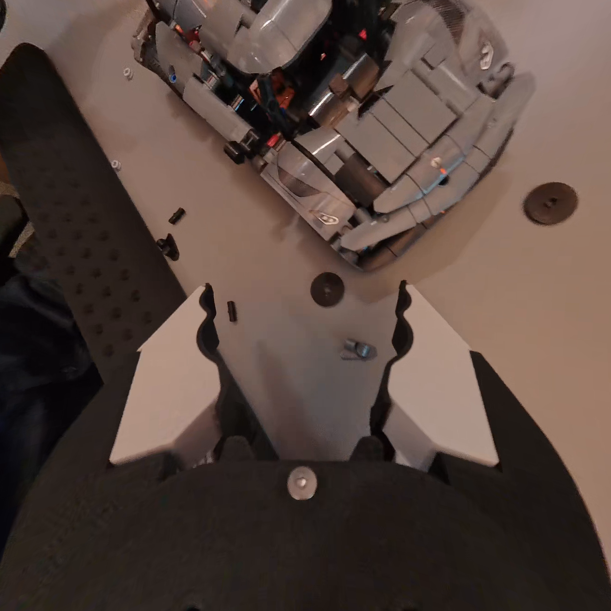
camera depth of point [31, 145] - 0.253 m
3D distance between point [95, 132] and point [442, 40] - 0.313 m
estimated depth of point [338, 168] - 0.131 m
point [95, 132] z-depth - 0.259 m
